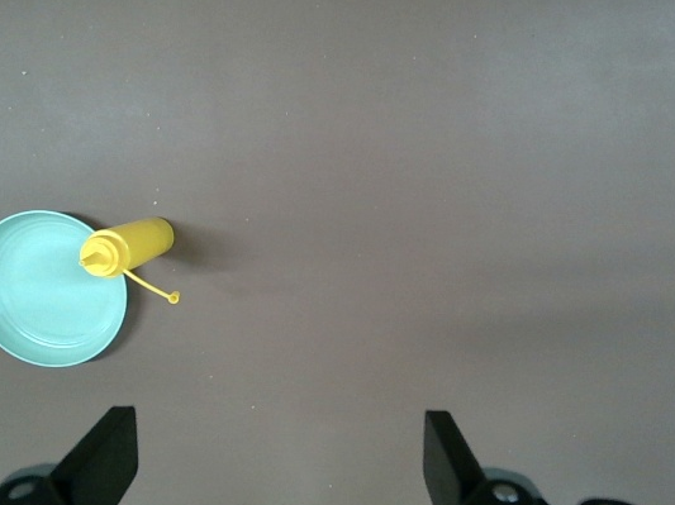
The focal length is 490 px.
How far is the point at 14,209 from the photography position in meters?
0.593

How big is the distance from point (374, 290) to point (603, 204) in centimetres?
29.4

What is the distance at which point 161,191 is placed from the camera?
0.591 metres

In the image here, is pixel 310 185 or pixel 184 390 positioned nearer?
pixel 310 185

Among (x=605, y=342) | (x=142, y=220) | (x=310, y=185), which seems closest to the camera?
(x=142, y=220)

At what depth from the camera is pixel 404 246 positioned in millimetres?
605

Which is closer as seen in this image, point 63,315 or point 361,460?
point 63,315

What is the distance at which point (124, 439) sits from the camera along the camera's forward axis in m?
0.140

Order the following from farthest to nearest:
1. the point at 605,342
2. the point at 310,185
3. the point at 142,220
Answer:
the point at 605,342 → the point at 310,185 → the point at 142,220

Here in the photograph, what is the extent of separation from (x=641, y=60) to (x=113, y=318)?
701 millimetres

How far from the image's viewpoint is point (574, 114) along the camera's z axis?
58.0cm

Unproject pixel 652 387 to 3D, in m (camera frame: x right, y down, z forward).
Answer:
(0.401, 0.172, 0.640)

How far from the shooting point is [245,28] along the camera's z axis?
558mm

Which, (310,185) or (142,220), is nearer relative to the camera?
(142,220)

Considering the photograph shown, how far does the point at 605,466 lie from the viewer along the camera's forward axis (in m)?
0.658

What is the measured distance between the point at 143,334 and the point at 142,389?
0.248ft

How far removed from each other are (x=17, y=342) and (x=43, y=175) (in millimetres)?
216

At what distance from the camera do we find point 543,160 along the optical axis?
0.589m

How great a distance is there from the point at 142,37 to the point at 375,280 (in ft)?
1.319

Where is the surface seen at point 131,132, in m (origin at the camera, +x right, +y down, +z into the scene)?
(-0.250, -0.146, 0.578)

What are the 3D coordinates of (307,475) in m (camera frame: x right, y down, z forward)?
(-0.041, 0.299, 0.659)

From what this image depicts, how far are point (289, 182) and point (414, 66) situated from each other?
0.200 metres

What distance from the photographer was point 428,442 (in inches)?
5.55
